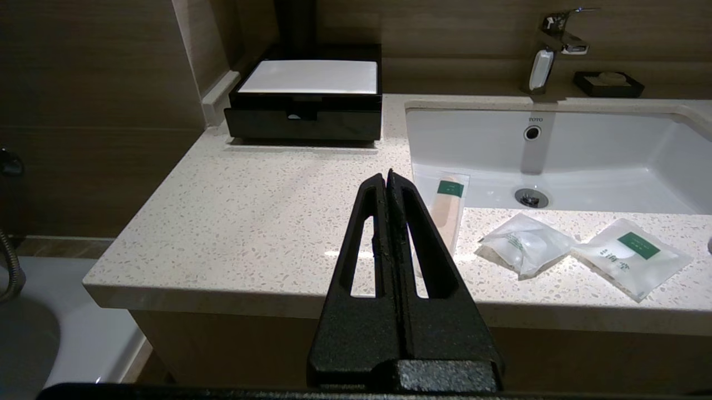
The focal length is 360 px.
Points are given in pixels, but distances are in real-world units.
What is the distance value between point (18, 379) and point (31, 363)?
0.071 feet

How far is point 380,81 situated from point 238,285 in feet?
1.202

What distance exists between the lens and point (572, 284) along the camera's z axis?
0.324 meters

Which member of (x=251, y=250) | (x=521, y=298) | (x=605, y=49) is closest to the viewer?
(x=521, y=298)

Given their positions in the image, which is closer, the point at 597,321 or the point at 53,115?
the point at 597,321

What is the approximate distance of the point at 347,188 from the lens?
439 millimetres

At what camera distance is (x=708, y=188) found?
1.814 feet

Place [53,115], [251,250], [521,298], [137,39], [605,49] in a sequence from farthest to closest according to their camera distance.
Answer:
[605,49], [53,115], [137,39], [251,250], [521,298]

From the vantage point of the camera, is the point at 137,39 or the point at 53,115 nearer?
the point at 137,39

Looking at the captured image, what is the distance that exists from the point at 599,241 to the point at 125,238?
0.486 meters

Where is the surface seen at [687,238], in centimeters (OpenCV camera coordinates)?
(35.0, 3.5, 37.6)

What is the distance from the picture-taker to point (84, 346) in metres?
0.535

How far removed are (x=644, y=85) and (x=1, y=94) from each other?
108.8 centimetres

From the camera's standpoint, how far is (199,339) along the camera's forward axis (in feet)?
1.328

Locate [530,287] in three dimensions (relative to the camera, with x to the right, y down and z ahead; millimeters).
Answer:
(156, 74, 321)

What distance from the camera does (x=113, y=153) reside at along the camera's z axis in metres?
0.636

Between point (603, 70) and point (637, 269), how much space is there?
55.4cm

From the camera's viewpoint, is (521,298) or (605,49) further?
(605,49)

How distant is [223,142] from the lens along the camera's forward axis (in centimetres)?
52.9

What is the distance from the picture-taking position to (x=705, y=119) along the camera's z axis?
22.75 inches

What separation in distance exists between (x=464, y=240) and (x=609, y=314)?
0.137 m

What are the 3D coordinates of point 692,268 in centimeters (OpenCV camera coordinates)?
(32.0, 6.1, 33.9)

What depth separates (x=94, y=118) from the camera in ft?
1.953
